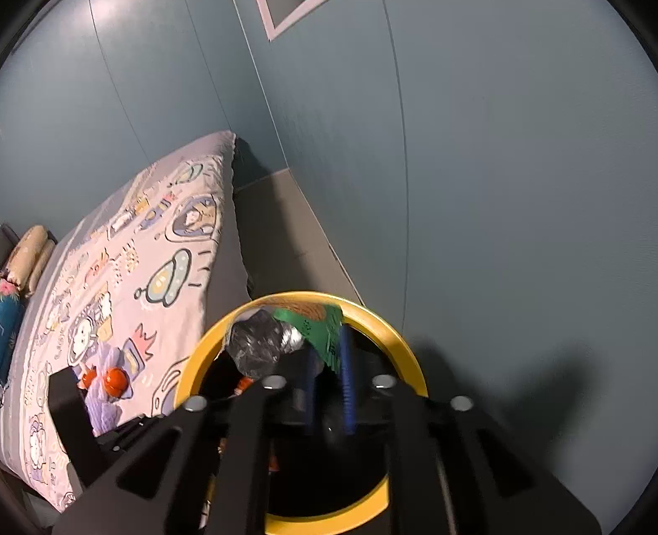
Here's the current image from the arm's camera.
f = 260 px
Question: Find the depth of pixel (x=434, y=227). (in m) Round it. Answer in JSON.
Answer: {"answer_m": 0.26}

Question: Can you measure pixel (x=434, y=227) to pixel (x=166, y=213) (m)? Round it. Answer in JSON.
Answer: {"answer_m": 0.77}

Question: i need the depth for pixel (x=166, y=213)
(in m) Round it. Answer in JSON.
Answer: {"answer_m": 0.68}

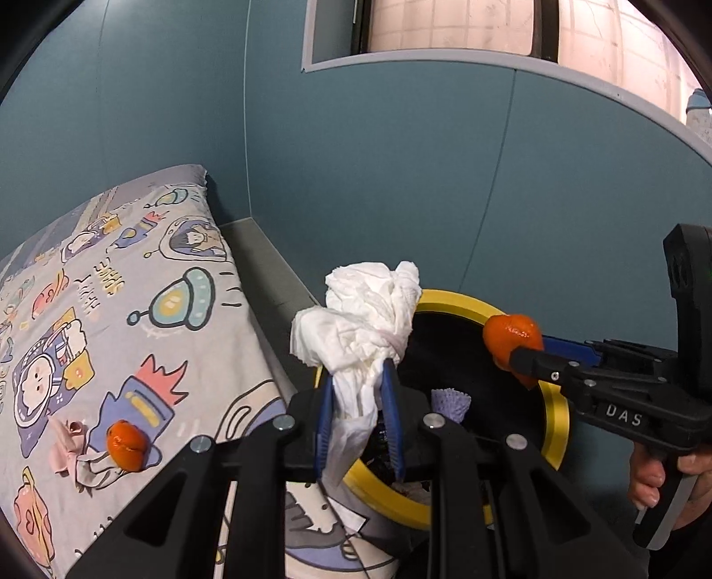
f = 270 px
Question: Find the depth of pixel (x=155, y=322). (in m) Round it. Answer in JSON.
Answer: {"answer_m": 0.34}

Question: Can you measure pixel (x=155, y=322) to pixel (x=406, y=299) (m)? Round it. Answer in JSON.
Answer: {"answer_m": 0.39}

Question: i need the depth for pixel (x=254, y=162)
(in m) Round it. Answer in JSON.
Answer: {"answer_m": 1.26}

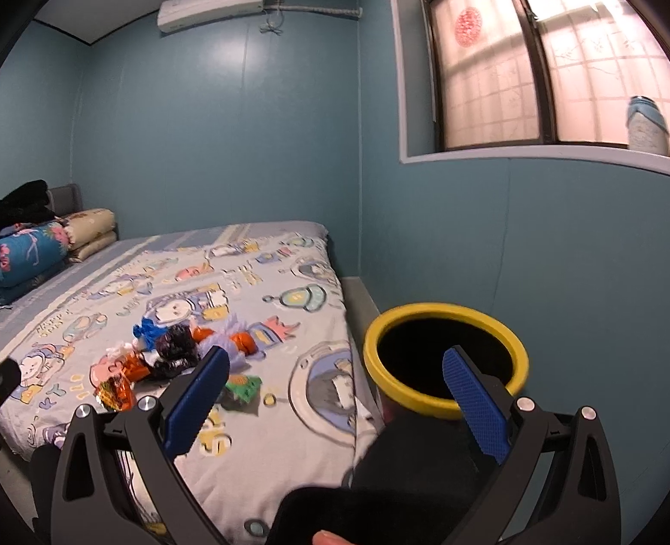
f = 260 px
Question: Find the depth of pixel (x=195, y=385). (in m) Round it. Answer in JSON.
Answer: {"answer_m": 0.08}

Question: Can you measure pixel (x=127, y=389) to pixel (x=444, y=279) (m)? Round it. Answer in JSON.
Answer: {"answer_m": 0.86}

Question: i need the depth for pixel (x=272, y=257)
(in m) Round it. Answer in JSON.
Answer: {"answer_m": 1.02}

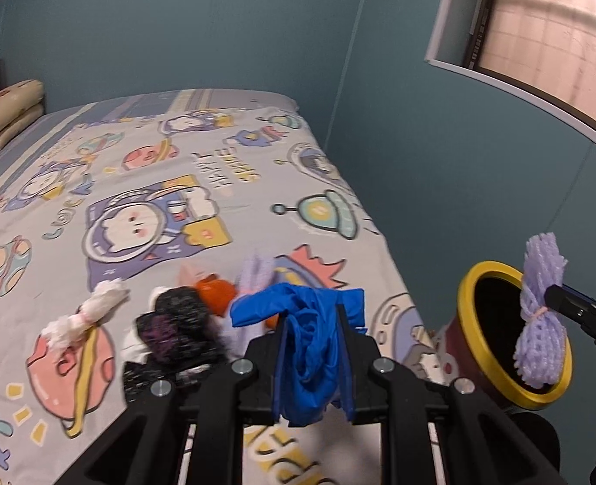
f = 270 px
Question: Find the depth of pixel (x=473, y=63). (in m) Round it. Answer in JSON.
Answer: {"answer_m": 0.67}

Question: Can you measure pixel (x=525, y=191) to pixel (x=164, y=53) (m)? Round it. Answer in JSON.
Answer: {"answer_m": 1.79}

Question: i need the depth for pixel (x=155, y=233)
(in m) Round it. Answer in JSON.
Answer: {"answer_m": 0.41}

